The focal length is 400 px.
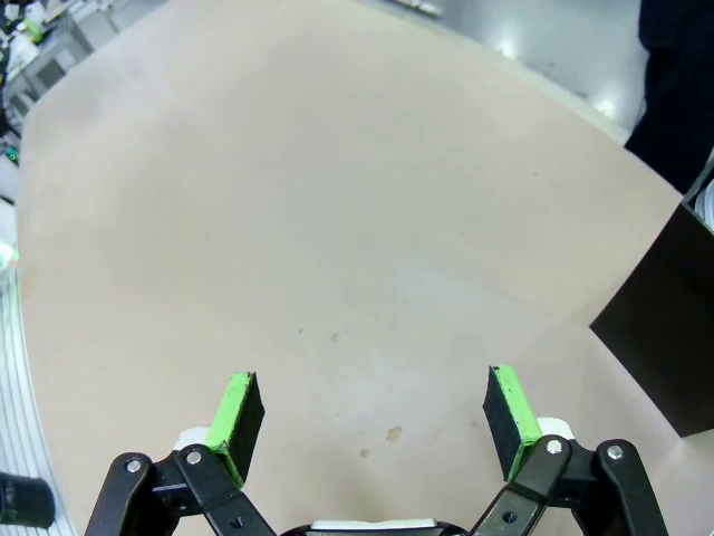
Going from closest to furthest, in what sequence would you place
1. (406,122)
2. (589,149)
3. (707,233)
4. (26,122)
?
1. (707,233)
2. (589,149)
3. (406,122)
4. (26,122)

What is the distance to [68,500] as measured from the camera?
26.1 centimetres

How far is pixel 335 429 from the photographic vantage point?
25.6 cm

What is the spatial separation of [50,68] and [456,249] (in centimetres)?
256.6

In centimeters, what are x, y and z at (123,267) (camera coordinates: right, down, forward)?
(-23.3, -1.0, 35.8)

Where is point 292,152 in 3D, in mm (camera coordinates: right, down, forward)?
(-62, -120, 375)

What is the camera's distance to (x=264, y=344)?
293 millimetres

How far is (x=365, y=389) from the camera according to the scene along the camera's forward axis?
10.42 inches

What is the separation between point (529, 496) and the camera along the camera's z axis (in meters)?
0.072

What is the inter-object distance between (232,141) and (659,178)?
16.71 inches

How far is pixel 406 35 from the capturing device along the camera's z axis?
17.11 inches

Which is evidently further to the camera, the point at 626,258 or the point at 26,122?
the point at 26,122

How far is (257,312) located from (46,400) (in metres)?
0.256

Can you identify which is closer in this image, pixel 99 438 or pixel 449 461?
pixel 449 461

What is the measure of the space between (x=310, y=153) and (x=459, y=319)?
20.9 cm

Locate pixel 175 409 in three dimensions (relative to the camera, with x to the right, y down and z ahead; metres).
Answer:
(-0.141, 0.102, 0.283)

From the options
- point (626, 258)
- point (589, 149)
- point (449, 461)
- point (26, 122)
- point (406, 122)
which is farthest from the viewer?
point (26, 122)

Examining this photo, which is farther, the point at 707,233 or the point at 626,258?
the point at 626,258

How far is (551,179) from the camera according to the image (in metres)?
0.307

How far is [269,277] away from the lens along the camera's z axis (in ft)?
1.043

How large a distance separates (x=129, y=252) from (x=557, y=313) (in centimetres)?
38.5

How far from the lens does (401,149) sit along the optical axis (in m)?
0.350

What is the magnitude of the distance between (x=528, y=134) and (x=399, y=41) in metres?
0.209
